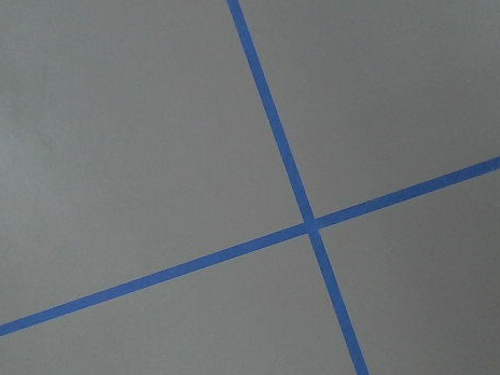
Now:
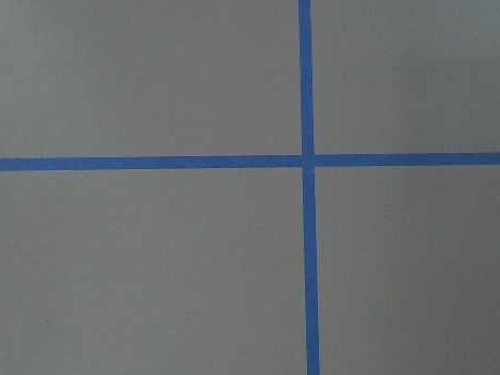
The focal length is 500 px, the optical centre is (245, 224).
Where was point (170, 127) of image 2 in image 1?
[188, 235]
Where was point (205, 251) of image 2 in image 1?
[248, 330]
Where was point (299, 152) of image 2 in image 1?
[300, 221]
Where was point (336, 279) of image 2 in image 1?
[368, 321]
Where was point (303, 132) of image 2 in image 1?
[298, 202]
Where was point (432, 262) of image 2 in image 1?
[450, 280]
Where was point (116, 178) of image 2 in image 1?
[158, 291]
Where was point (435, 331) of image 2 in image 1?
[473, 341]
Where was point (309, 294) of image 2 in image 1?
[349, 341]
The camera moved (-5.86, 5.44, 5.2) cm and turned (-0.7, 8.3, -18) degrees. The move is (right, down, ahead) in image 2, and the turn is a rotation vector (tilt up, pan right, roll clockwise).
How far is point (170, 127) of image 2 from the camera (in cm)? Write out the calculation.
In image 1: (188, 235)
Lens distortion: small
With the camera's turn undone = (188, 235) rotated by (0.7, -8.3, 18) degrees = (114, 199)
Disparity in y = 199 − 127 = 72 px
Pixels from centre = 199 − 224 = -25 px
Depth = (focal length × move down − pixels from centre × move ahead) ÷ disparity = (500 × 5.44 − (-25) × 5.2) ÷ 72 = (2720 − (-130)) ÷ 72 = 2850 ÷ 72 = 39.6 cm
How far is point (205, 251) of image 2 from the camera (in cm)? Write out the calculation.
In image 1: (248, 330)
Lens distortion: small
With the camera's turn undone = (248, 330) rotated by (0.7, -8.3, 18) degrees = (144, 309)
Disparity in x = 144 − 205 = -61 px
Pixels from centre = 144 − 245 = -101 px
Depth = (focal length × move right − pixels from centre × move ahead) ÷ disparity = (500 × (-5.86) − (-101) × 5.2) ÷ (-61) = (-2930 − (-525.2)) ÷ (-61) = -2404.8 ÷ (-61) = 39.4 cm
